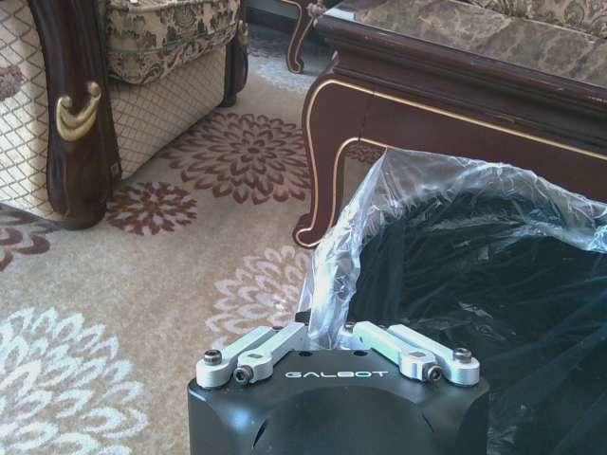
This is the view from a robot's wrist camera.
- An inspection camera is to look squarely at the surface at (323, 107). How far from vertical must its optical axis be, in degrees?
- 88°
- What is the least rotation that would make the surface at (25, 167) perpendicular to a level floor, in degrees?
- 15°
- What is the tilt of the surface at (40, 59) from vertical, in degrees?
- 2°
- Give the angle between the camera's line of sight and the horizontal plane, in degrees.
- 39°
